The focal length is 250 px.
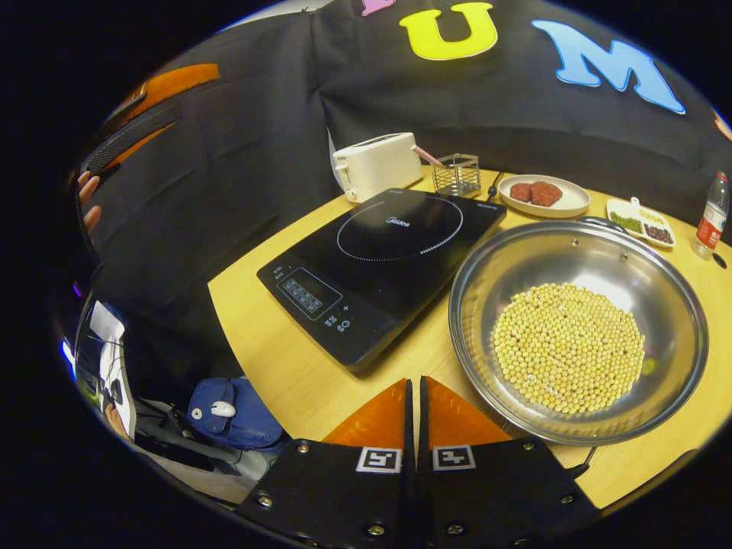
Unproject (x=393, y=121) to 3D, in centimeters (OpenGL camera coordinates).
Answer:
(6.7, 60.2, -70.3)

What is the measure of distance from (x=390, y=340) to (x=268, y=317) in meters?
0.210

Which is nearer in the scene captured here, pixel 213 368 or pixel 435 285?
pixel 435 285

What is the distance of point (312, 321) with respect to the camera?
0.246 metres

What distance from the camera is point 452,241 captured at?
0.973 ft

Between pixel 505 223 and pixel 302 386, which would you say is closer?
pixel 302 386

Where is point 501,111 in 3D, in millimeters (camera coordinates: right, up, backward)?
(328, 503, -446)

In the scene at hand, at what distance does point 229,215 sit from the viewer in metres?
0.951

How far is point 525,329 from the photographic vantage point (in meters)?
0.201

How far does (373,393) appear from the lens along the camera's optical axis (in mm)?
211

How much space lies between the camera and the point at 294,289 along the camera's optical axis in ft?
0.974

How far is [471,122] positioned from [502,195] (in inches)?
13.51

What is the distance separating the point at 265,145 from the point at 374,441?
3.986 ft

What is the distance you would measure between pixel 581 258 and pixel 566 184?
0.358 metres

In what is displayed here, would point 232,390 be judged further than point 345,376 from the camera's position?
Yes

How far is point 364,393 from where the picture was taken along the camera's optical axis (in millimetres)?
213

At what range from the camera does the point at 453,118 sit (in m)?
0.571

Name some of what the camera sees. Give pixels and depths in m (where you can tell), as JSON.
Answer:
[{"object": "black induction cooktop", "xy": [378, 259], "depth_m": 0.302}, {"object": "bottle", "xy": [713, 216]}, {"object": "blue bag", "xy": [230, 412], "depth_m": 0.573}, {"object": "white toaster", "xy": [377, 164], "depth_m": 0.523}, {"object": "wide steel pot", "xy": [585, 255], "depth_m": 0.212}, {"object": "thin handle", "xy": [583, 460]}]
